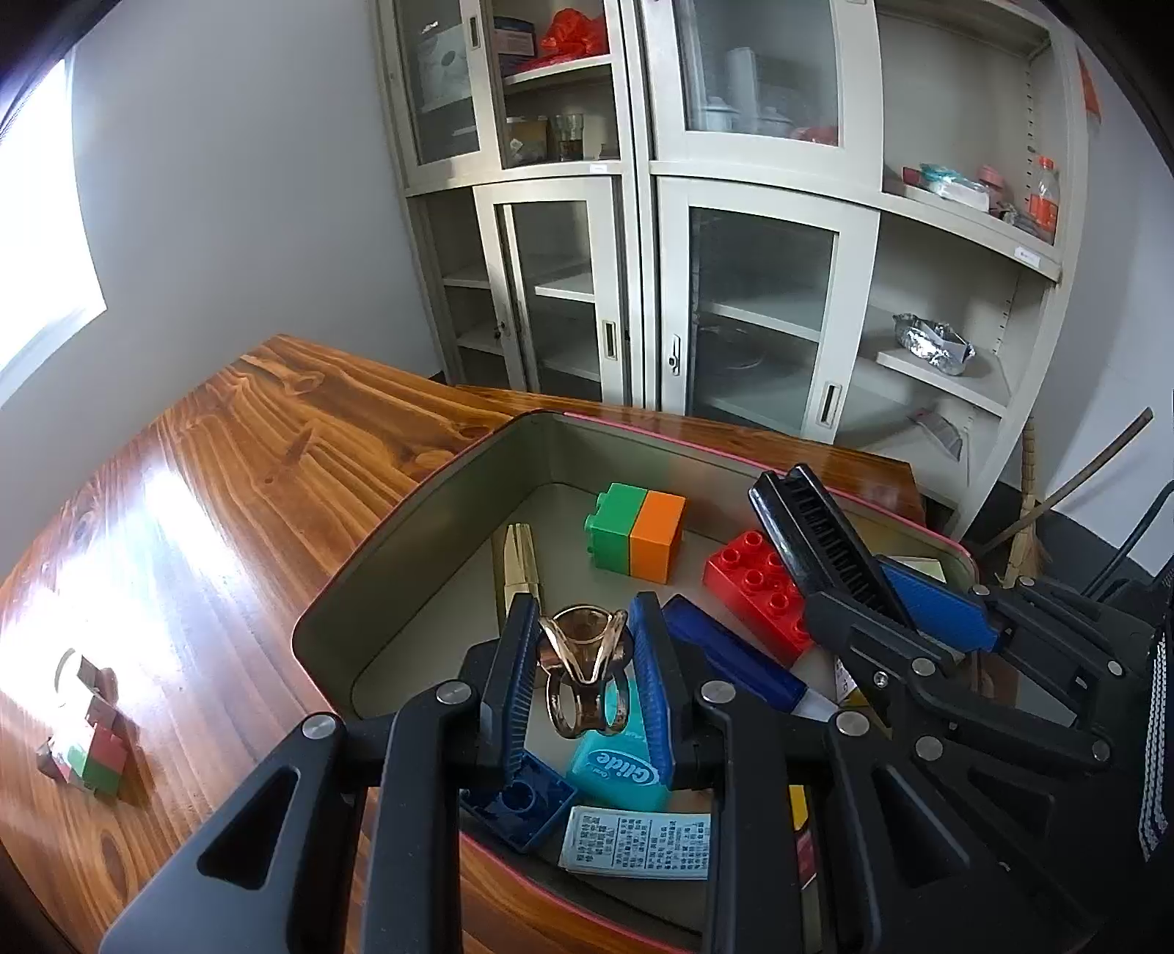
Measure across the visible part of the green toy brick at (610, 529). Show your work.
Physical size ≈ 4.4 cm
Edge pixels: (601, 568), (621, 483)
Size in the image = √((621 − 601)² + (568 − 483)²) = 87 px
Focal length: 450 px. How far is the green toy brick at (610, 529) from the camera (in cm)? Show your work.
Distance = focal length × physical size ÷ size in the image = 450 × 4.4 ÷ 87 = 22.8 cm
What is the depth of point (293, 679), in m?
0.19
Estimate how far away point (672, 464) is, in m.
0.22
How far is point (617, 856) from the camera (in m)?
0.11
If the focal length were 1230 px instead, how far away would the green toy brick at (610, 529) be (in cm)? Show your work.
Distance = focal length × physical size ÷ size in the image = 1230 × 4.4 ÷ 87 = 62.2 cm
